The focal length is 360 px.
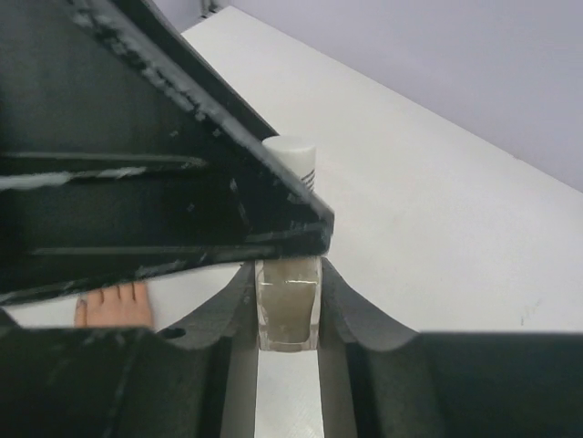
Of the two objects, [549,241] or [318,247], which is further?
[549,241]

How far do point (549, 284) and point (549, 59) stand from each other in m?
0.320

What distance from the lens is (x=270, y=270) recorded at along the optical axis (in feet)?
0.353

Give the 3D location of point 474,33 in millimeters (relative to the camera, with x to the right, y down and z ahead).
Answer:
(278, -291, 539)

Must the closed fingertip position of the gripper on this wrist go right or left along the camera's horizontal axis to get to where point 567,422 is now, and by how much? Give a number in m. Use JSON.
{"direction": "right", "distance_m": 0.024}

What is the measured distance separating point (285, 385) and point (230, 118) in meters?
0.402

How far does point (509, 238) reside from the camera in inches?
21.29

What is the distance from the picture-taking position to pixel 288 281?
10.7cm

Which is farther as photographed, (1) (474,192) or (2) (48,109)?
(1) (474,192)

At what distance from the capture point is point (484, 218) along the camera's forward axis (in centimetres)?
55.7

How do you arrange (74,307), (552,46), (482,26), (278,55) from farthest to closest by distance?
(278,55) → (482,26) → (552,46) → (74,307)

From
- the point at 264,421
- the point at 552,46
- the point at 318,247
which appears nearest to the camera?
the point at 318,247

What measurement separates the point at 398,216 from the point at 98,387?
54.9cm

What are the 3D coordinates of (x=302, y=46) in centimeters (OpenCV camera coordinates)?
(2.2, -37.7, 75.3)

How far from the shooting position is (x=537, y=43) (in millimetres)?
496

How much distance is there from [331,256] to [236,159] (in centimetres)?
43.6

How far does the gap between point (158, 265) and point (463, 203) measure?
576 mm

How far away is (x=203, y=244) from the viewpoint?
0.088 meters

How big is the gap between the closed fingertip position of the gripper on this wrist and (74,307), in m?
0.417

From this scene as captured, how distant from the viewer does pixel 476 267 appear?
1.682ft

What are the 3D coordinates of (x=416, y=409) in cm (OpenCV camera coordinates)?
(1.3, 1.9, 3.5)

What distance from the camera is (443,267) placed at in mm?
509

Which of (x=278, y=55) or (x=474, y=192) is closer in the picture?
(x=474, y=192)

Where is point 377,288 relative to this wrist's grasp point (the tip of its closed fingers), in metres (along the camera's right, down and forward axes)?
(0.118, 0.072, 0.338)

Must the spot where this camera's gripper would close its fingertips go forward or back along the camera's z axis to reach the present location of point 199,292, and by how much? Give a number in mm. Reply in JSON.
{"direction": "forward", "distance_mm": 320}

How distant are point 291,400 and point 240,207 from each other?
386 millimetres

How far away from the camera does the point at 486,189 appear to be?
58.6cm
